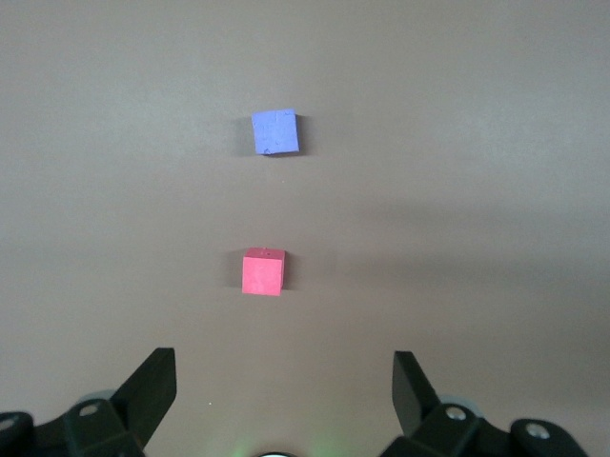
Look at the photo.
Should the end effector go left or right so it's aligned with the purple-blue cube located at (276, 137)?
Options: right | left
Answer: left
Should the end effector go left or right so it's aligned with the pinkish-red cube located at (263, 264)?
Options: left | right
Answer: left
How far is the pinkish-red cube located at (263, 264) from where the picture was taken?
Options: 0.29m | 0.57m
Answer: 0.57m
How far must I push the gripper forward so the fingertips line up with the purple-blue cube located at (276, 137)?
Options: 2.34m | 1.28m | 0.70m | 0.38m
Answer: 0.38m
